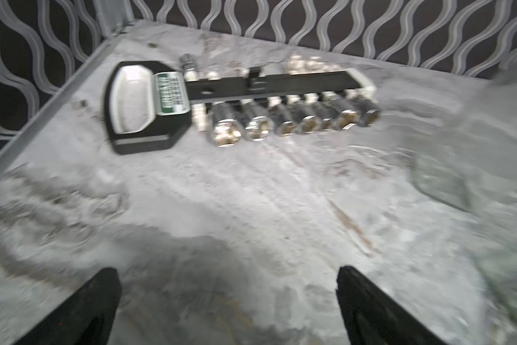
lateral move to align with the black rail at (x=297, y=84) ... Right by 8.2 cm.
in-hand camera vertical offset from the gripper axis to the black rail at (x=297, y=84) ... Up by 2.9 cm.
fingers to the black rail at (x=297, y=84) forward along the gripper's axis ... 22.3 cm.
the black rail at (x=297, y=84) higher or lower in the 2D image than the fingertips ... Higher.
